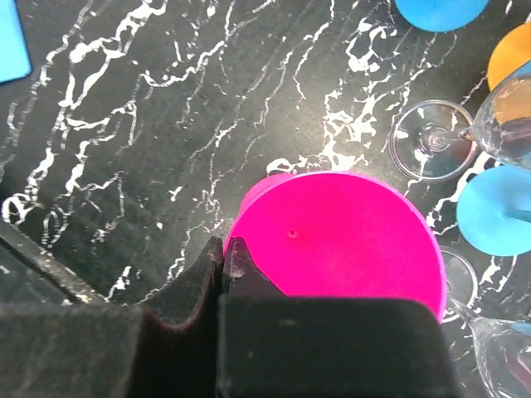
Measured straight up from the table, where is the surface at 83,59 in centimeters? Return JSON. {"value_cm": 0.0}
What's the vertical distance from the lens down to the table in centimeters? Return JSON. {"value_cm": 31.9}
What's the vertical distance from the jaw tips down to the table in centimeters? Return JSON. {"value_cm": 17.6}
